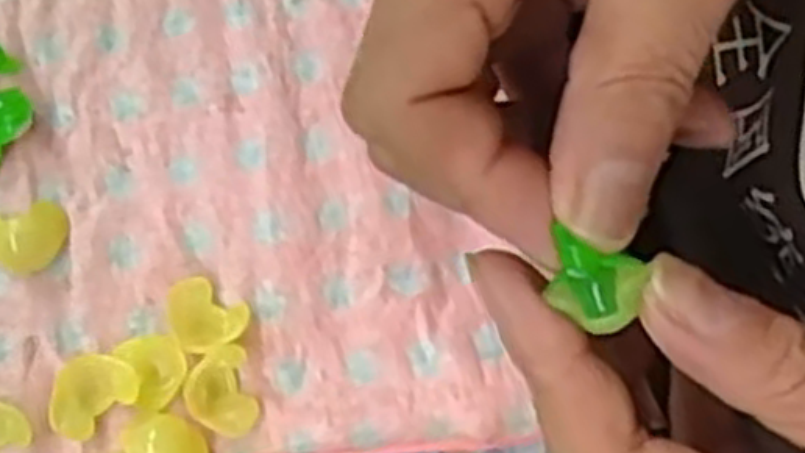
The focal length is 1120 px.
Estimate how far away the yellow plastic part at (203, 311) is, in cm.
30.0
